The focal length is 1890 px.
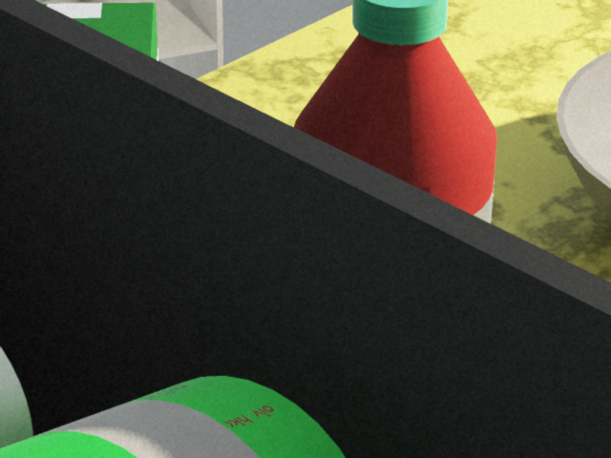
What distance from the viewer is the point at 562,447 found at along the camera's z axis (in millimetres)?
404

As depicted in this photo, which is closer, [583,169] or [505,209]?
[583,169]

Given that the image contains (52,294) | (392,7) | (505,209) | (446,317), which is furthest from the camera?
(505,209)

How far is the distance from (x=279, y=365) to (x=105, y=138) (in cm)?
7.2

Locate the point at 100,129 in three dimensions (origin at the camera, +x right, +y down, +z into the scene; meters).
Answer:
(-0.052, -0.025, 0.475)

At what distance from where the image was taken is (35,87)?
48.8 cm

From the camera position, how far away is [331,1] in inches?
113.88

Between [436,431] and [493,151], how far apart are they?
0.646 feet

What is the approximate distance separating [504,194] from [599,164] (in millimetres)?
44

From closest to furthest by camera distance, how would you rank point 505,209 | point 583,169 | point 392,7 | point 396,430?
point 396,430 < point 392,7 < point 583,169 < point 505,209

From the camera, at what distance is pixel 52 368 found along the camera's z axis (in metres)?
0.543

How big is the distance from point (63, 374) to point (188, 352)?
0.064 m

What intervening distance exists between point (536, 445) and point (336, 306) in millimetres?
59

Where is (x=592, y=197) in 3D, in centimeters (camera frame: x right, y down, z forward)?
(11.5, -1.3, 75.7)

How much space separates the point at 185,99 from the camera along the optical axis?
44.7 cm

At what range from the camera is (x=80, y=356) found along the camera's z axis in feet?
1.734

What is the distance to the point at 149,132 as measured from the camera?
0.461 meters

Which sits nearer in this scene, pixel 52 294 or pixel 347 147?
pixel 52 294

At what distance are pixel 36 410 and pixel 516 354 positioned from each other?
20.3 centimetres

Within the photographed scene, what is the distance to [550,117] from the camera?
0.873 m

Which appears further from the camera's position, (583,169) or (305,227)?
(583,169)

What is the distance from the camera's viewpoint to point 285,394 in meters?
0.467

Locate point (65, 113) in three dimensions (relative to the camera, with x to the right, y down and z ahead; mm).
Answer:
(-61, -30, 484)
